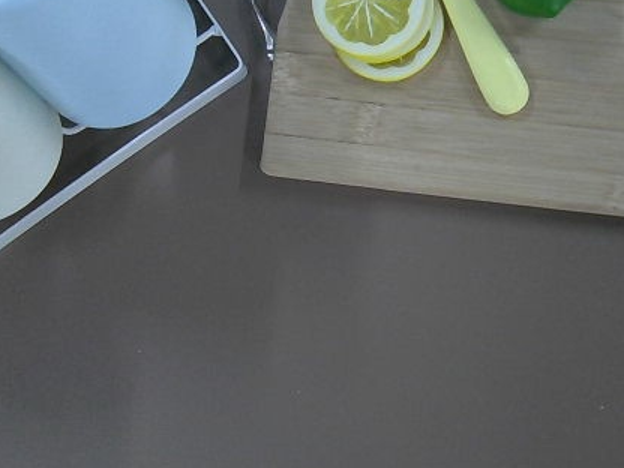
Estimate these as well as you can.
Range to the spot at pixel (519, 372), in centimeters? 36.0
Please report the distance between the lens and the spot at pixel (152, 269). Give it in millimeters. 384
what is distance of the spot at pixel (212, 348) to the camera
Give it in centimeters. 37.7
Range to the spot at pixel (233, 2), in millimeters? 389
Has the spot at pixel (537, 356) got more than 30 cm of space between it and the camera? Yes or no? Yes.
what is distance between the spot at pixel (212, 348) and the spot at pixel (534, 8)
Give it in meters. 0.238
